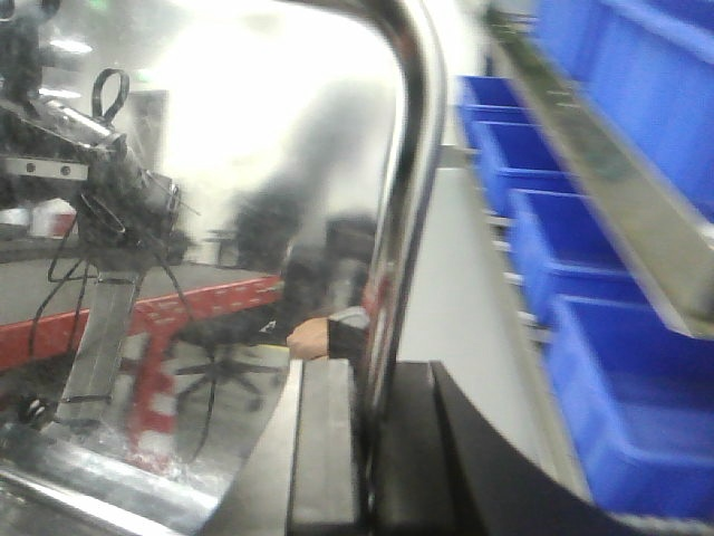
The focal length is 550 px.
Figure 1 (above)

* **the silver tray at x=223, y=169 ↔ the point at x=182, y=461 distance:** 9.7 centimeters
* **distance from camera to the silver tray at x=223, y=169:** 15.6 centimeters
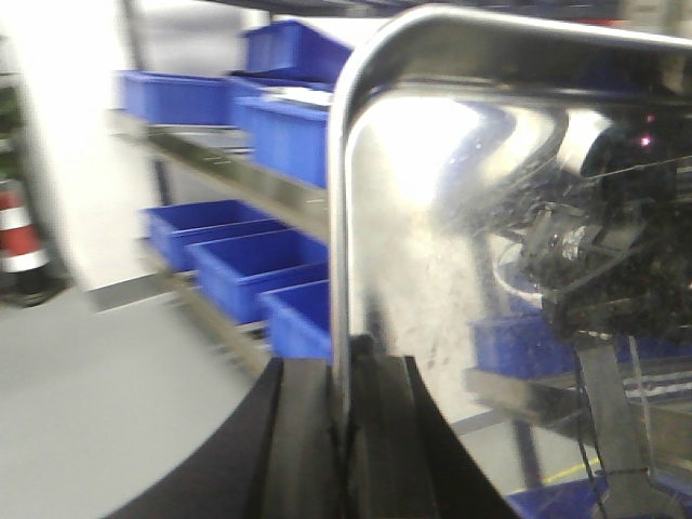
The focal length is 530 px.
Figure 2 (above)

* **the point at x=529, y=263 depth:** 18.3 centimeters
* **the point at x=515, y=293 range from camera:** 18.5 centimeters
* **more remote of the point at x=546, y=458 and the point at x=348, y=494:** the point at x=546, y=458
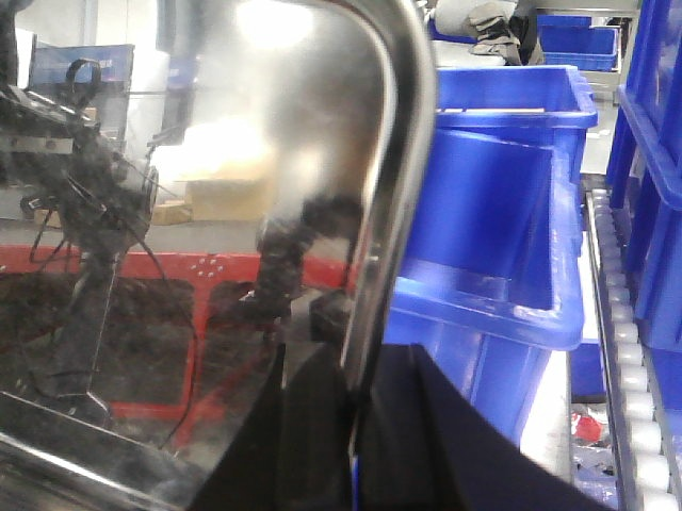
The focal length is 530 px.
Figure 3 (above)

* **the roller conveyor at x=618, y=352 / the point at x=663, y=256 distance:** 11.2 centimeters
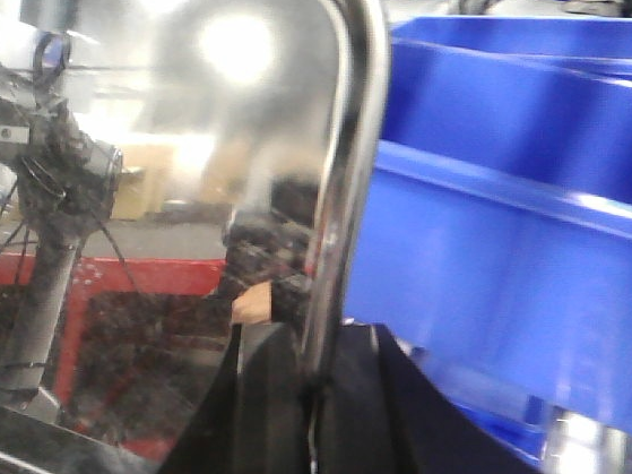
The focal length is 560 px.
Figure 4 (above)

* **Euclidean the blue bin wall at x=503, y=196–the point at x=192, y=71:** 26.6 centimeters
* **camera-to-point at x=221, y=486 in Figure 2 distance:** 7.3 centimeters
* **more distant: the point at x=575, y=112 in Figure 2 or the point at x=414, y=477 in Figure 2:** the point at x=575, y=112 in Figure 2
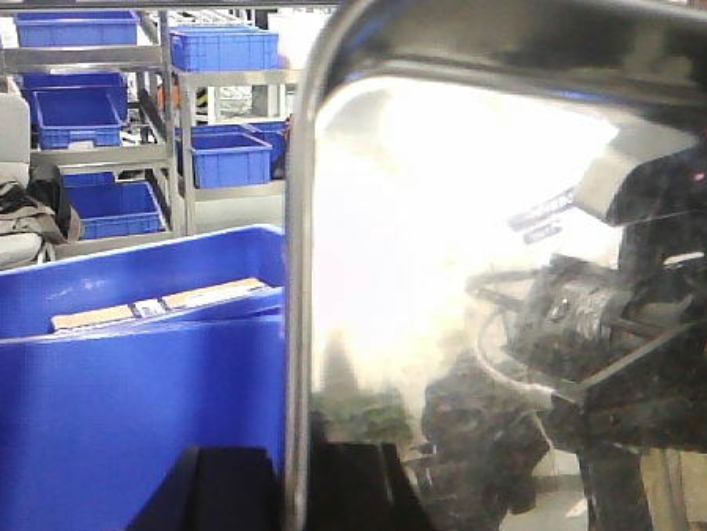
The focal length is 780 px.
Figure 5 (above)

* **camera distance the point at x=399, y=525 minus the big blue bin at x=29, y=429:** -46.5 centimeters
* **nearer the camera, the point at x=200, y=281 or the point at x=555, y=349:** the point at x=555, y=349
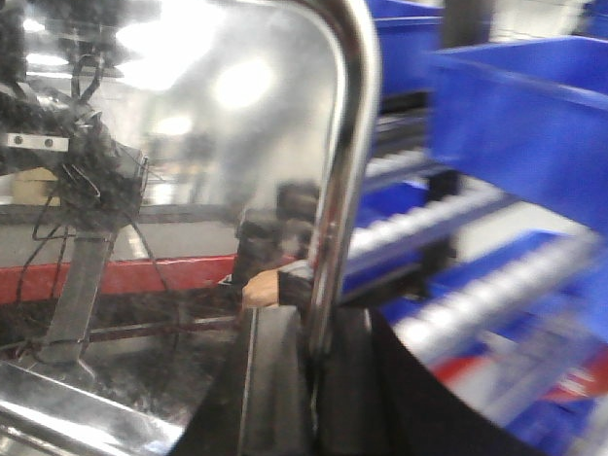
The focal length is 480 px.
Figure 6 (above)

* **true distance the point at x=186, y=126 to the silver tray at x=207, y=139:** 0.7 centimeters
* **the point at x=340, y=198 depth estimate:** 11.8 centimeters
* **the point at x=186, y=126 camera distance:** 13.2 centimeters
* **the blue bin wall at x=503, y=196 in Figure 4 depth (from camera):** 36.4 centimeters
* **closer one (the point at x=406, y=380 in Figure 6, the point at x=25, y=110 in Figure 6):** the point at x=406, y=380 in Figure 6
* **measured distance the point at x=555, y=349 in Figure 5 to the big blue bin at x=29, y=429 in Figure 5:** 49.1 centimeters
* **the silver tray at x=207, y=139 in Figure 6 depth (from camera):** 13.2 centimeters
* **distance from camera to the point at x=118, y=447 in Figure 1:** 18.2 centimeters
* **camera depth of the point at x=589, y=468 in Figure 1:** 85.1 centimeters
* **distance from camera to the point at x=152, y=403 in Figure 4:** 18.5 centimeters
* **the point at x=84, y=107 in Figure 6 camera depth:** 12.6 centimeters
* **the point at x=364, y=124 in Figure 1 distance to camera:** 12.7 centimeters
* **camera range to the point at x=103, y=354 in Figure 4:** 18.6 centimeters
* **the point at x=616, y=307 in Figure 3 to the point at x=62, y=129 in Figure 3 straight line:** 56.8 centimeters
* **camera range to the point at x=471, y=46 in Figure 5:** 15.7 centimeters
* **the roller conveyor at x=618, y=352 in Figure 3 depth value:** 51.8 centimeters
